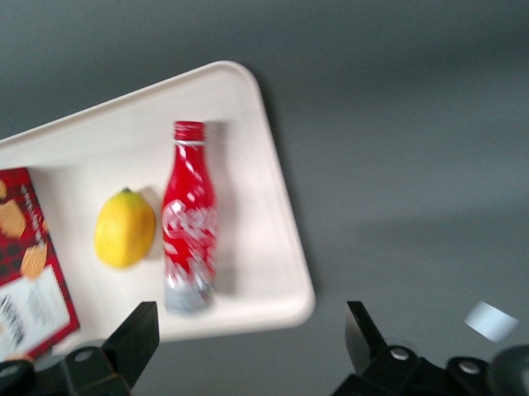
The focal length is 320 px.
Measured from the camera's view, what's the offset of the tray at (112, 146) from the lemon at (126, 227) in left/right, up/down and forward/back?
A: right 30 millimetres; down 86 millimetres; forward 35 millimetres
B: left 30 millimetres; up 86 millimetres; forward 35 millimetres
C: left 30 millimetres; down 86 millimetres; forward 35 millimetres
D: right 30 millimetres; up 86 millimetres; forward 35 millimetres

B: left 30 millimetres; up 86 millimetres; forward 35 millimetres

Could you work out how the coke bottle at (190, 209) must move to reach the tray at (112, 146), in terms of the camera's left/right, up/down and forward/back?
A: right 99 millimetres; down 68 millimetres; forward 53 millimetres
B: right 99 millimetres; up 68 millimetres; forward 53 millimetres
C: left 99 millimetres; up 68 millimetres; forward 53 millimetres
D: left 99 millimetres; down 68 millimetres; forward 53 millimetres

C: left 99 millimetres; up 68 millimetres; forward 53 millimetres

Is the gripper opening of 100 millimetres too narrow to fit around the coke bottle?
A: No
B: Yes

A: No

